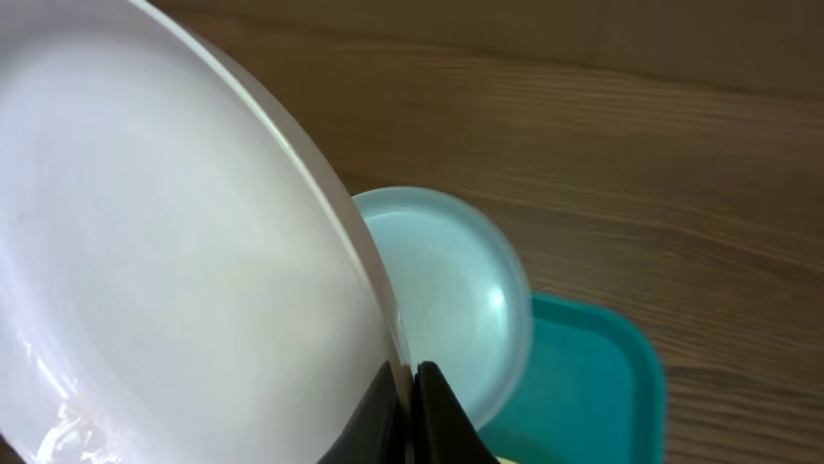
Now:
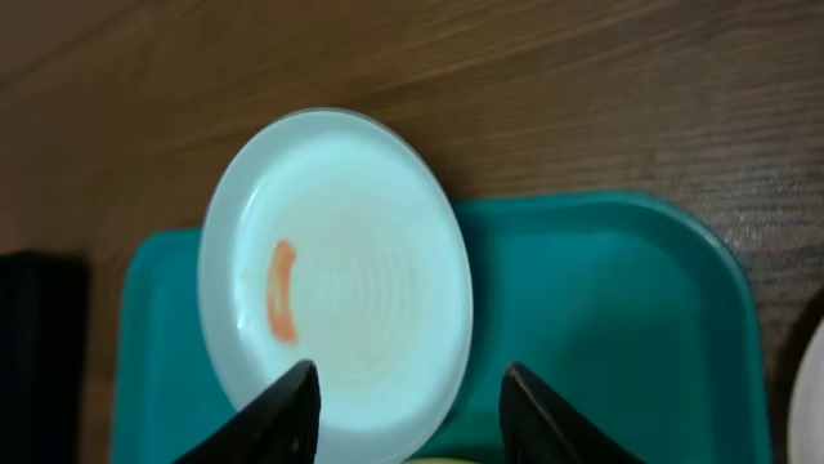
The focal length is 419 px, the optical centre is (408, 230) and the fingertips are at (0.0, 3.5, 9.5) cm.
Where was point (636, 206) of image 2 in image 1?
[615, 323]
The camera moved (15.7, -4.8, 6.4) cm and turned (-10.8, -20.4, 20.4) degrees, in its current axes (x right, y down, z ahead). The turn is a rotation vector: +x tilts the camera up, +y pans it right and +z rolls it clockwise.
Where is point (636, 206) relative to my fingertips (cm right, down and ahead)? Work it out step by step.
Same point in image 1: (615, 323)
Lens distortion: small
Without the rotation = (615, 323) rotated by (10.8, 20.4, -20.4) degrees = (859, 127)
Disparity in x = 859 − 636 = 223 px
Pixels from centre = 859 − 408 = 451 px
Depth = (focal length × move right − pixels from centre × move ahead) / disparity = (419 × 15.7 − 451 × 6.4) / 223 = (6578.3 − 2886.4) / 223 = 3691.9 / 223 = 16.6 cm
Right of the camera = (x − centre x) × depth / focal length = (636 − 408) × 16.6 / 419 = 9.0 cm
Down from the camera = (y − centre y) × depth / focal length = (206 − 230) × 16.6 / 419 = -1.0 cm
Offset = (right, down, depth) − fingertips = (9.0, -1.0, 16.6) − (0.0, 3.5, 9.5) = (9.0, -4.5, 7.1) cm
Between the fingers? no
